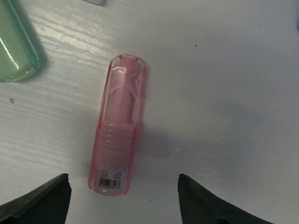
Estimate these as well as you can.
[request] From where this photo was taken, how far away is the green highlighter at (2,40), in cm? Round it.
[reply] 13
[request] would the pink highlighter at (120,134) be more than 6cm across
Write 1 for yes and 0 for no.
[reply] 0
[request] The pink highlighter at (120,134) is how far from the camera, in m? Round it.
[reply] 0.15
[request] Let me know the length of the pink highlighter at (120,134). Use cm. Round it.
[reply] 8
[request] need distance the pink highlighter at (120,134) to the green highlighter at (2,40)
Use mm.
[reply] 79
